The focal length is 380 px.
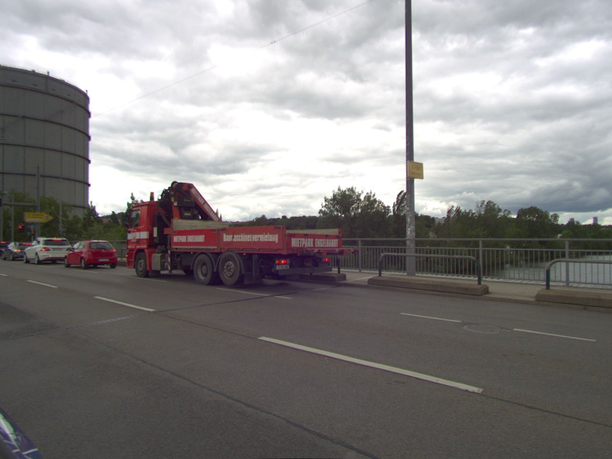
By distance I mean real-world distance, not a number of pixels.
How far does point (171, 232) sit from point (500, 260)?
429 inches

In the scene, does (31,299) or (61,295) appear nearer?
(31,299)

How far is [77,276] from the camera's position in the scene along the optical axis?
581 inches

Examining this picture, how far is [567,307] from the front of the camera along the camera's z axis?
7.95 metres

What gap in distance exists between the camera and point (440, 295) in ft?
31.9

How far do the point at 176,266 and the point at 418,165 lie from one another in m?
9.63

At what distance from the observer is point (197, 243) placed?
12.4m

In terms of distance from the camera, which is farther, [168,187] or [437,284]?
[168,187]

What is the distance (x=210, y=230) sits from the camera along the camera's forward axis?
469 inches

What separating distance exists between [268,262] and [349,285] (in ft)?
8.73

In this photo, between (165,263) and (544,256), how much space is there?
12.2m

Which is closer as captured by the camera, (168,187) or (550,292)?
(550,292)

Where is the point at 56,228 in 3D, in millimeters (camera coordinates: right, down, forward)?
(-33756, -158, 51098)

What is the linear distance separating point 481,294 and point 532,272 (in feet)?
10.7

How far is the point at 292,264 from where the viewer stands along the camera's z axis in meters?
10.7

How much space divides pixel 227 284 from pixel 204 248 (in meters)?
1.31

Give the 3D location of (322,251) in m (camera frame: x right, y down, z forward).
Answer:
(0.42, 0.55, 9.98)

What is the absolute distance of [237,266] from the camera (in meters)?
11.0

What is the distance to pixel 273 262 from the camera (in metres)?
11.0

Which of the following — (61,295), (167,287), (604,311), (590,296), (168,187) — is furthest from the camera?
(168,187)

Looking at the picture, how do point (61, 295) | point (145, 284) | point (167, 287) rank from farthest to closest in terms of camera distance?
point (145, 284), point (167, 287), point (61, 295)

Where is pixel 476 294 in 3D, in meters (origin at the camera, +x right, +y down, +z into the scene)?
(4.18, 1.55, 9.44)

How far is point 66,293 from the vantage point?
9.54 metres
